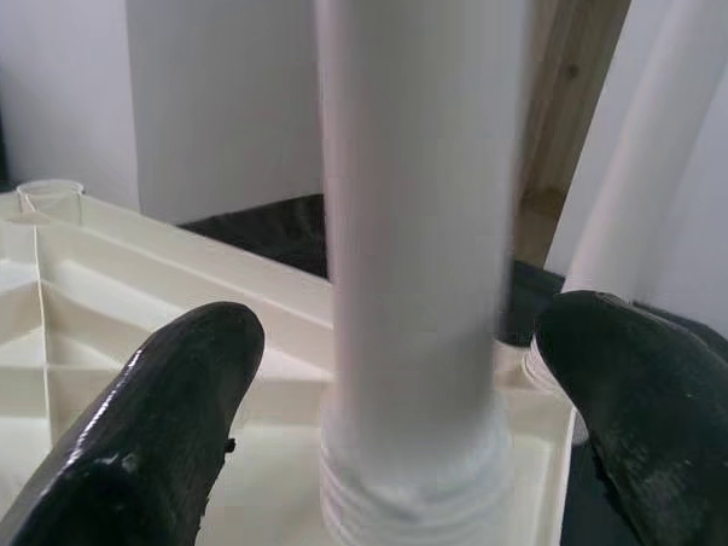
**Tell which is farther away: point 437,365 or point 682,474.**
Point 437,365.

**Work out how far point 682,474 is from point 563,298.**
3.3 centimetres.

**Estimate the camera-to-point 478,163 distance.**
7.8 centimetres.

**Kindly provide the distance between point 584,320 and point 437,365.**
2.7 centimetres.

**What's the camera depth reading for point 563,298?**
8.8 centimetres.

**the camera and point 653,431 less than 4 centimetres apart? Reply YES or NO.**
NO.

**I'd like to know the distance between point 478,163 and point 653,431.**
4.6 centimetres.

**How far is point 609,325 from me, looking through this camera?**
8.0 centimetres.

